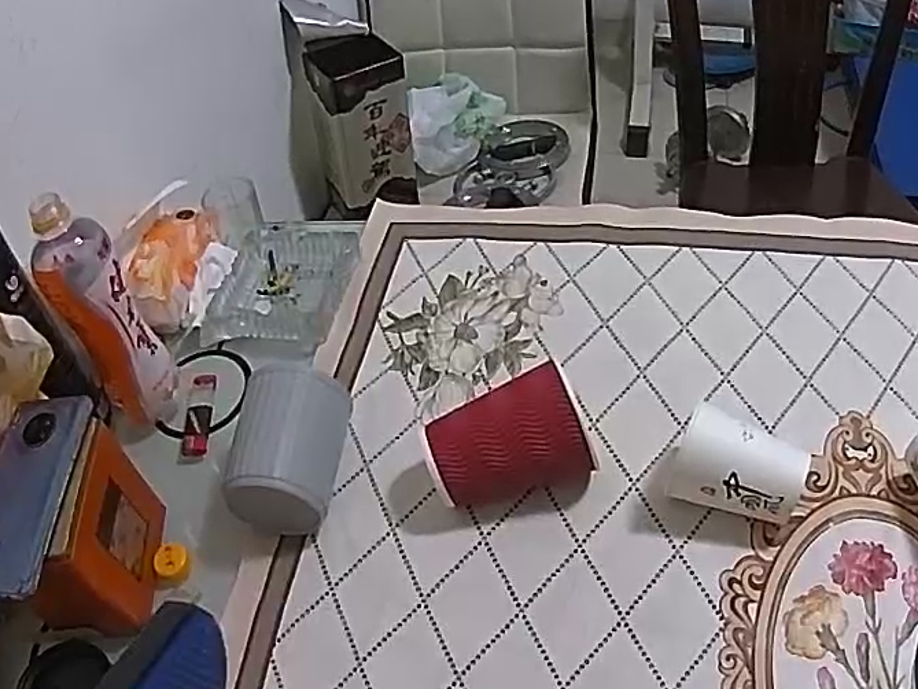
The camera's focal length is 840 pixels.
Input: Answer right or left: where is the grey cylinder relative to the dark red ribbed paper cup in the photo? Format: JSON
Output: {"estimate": "left"}
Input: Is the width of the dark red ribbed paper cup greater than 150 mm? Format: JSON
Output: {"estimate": false}
